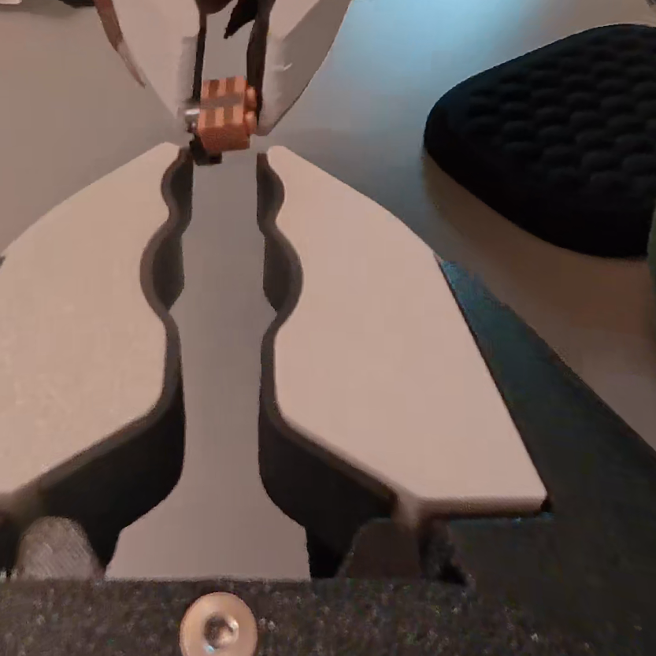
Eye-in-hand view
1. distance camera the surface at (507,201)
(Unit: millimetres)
From the viewpoint of this photo, the surface at (507,201) is 287 mm away.
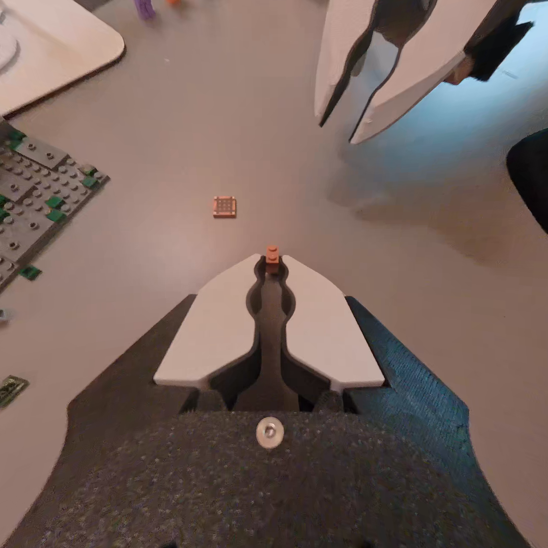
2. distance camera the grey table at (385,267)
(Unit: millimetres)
From the viewpoint of this photo, the grey table at (385,267) is 164 mm away.
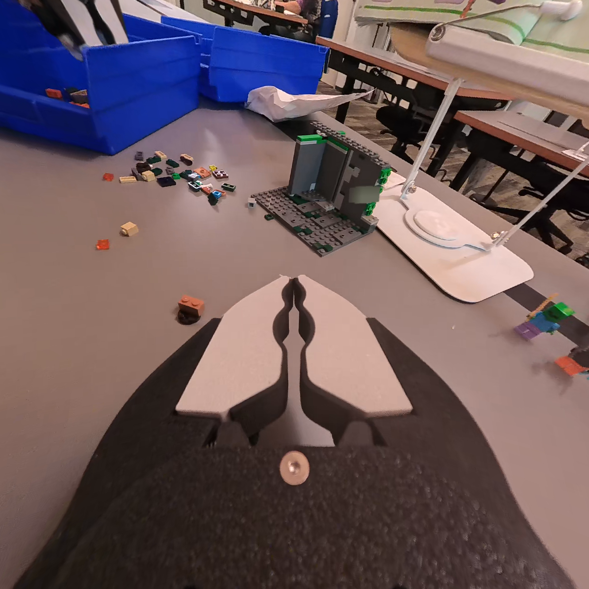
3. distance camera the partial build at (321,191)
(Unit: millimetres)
From the viewpoint of this photo, the partial build at (321,191) is 324 mm away.
